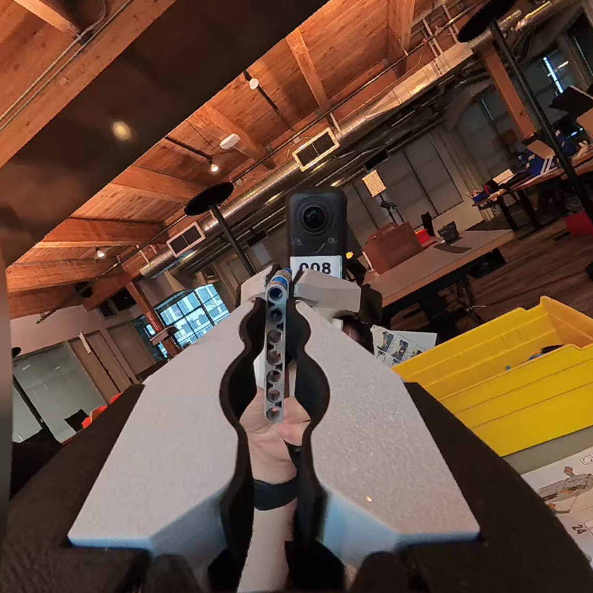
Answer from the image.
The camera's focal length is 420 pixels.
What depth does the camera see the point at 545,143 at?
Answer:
428.2 centimeters.
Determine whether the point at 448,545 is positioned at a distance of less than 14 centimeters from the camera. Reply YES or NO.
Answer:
YES.
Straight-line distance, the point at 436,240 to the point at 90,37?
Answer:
300.8 centimeters.
